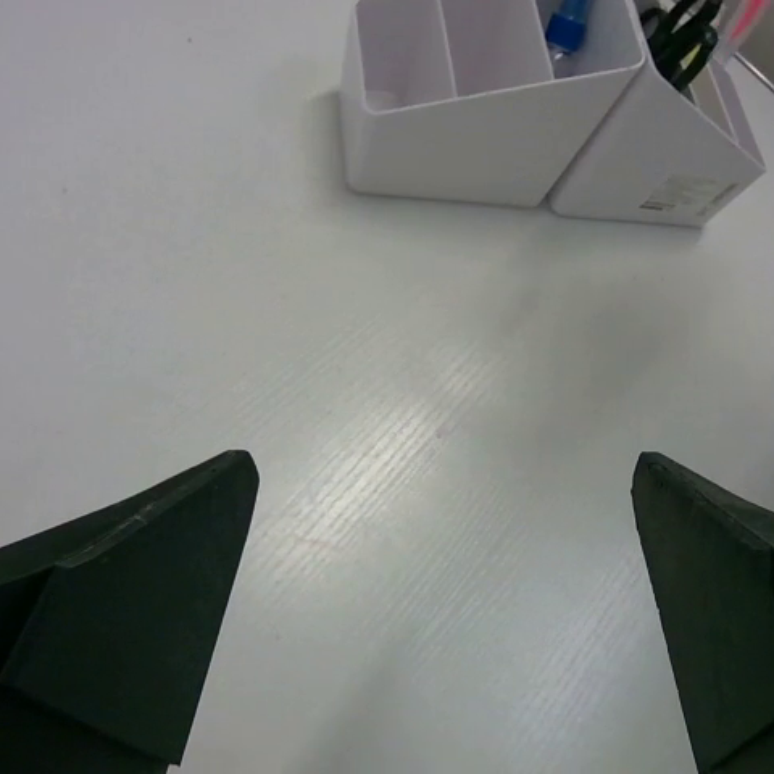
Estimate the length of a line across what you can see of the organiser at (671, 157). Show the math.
Physical span ≈ 13.1 cm
Opposite edges: (630, 219), (730, 79)
Span in the image = √((730 - 630)² + (219 - 79)²) = 172 px
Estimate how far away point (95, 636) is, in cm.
8.7
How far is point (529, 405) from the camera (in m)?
0.394
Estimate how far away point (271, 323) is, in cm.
36.0
